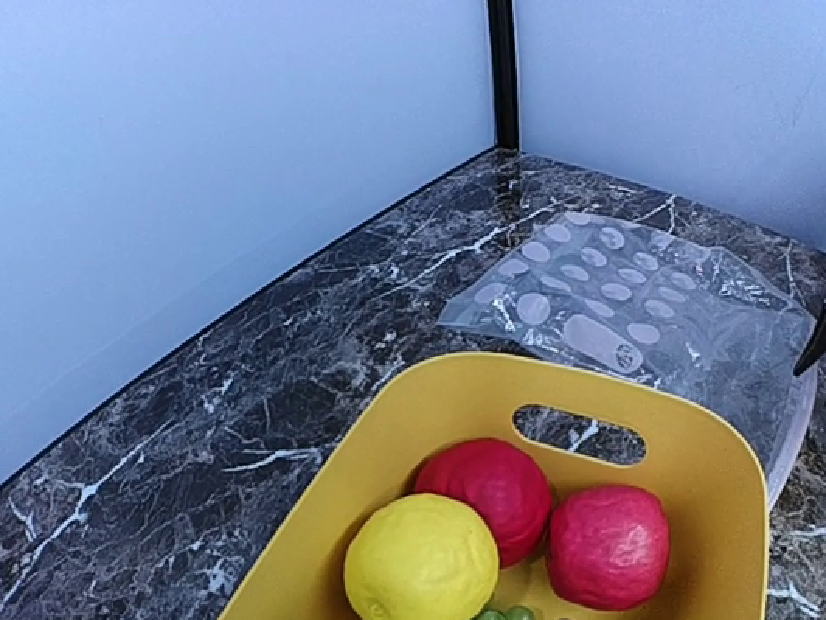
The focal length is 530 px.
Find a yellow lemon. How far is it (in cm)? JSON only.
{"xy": [421, 564], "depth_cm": 22.8}
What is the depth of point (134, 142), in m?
0.434
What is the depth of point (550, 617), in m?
0.282
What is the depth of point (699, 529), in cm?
24.6
